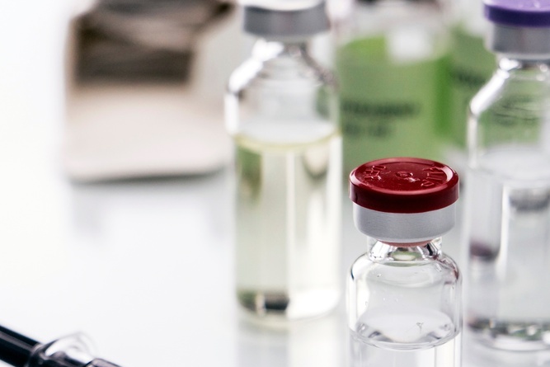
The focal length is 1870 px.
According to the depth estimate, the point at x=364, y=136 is 0.368 metres from the camera.
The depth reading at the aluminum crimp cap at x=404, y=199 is 0.272 metres.
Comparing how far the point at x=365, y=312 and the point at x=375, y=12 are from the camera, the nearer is the point at x=365, y=312.
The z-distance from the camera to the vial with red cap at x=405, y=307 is 0.291 metres.
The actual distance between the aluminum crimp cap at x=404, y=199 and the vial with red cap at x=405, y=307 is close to 0.025 metres.
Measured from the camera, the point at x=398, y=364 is 0.287 metres away.
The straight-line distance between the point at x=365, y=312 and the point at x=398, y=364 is 0.010 metres.
